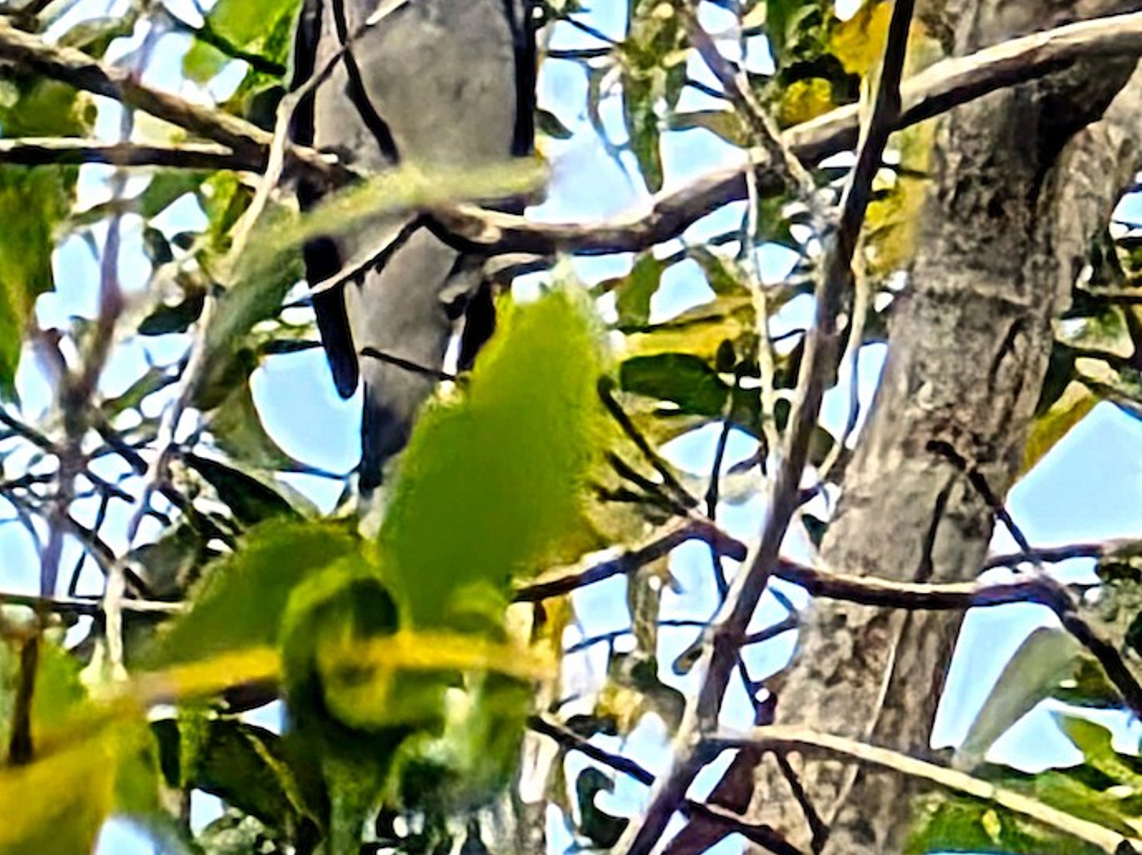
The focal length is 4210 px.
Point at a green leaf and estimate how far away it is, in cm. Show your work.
Position in the image: (498, 461)
Opposite edges: (418, 623), (582, 297)
Apparent size = √((582 − 418)² + (623 − 297)²) = 365 px
Real size ≈ 7.2 cm
Depth = focal length × real size / apparent size = 4210 × 7.2 / 365 = 83.0 cm
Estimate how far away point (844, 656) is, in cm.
129.7
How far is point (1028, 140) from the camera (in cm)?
136.9
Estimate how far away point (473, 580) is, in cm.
82.7
